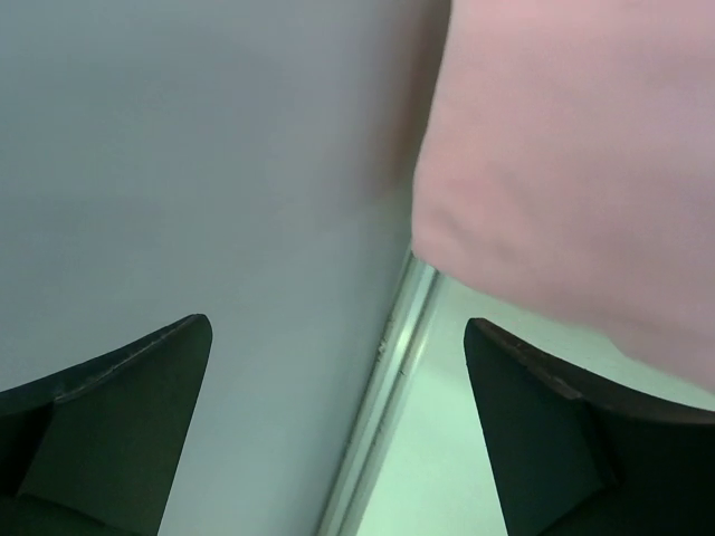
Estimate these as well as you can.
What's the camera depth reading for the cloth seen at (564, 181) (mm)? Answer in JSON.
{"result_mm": 230}
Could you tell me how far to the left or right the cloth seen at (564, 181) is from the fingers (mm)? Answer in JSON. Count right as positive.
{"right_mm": 117}
